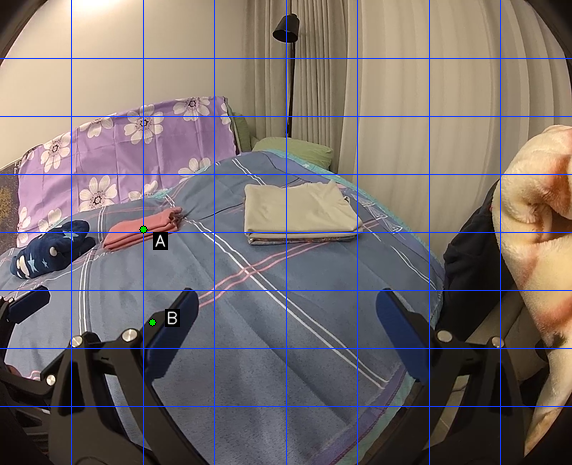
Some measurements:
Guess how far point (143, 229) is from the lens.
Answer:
0.445 meters
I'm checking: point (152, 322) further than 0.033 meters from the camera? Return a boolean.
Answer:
true
